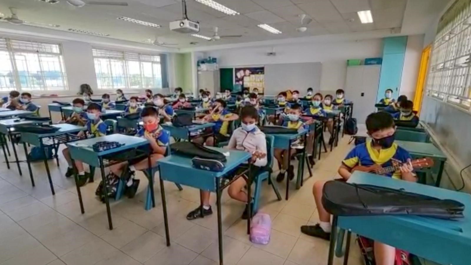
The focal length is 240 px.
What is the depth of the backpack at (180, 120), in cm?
345.5
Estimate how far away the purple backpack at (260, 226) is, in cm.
202.9
